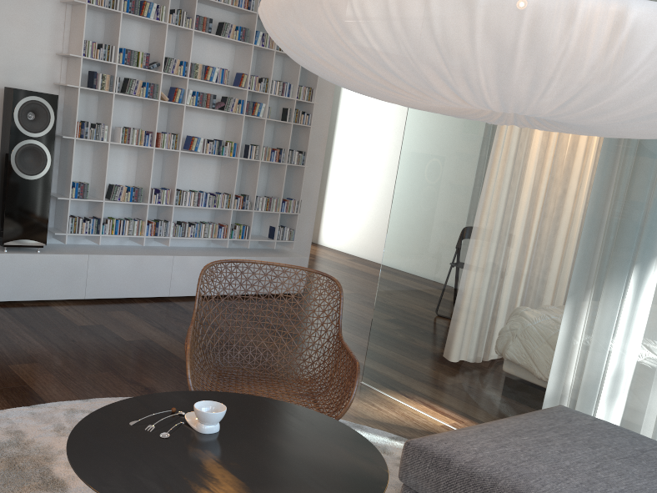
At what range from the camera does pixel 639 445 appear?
2552mm

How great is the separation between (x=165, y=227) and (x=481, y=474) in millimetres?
3731

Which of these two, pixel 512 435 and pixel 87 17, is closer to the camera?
pixel 512 435

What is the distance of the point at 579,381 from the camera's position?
317 centimetres

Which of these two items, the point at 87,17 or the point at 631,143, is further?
the point at 87,17

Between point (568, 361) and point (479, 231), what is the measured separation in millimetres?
756

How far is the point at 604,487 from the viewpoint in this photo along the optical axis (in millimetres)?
2148

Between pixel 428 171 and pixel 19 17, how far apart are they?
2.80m

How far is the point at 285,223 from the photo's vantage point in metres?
6.33

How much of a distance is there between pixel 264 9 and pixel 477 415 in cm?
238

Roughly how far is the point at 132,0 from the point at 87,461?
3.90m

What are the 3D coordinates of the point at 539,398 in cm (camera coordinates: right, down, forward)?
(96, 69, 332)

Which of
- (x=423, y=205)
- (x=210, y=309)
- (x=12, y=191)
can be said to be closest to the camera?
(x=210, y=309)

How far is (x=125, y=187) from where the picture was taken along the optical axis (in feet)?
16.9

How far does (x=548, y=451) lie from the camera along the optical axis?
7.75 feet

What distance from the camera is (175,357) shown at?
4107 mm

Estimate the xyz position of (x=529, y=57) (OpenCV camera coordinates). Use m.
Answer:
(0.40, -0.37, 1.48)

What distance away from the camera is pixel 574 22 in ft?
4.53

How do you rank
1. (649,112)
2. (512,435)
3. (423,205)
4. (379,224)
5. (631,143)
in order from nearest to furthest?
(649,112) < (512,435) < (631,143) < (423,205) < (379,224)

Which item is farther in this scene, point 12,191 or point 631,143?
point 12,191

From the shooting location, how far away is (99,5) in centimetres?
481

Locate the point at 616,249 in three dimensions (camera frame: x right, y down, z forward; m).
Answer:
(1.20, 0.02, 3.07)

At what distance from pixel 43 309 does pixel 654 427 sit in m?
3.58
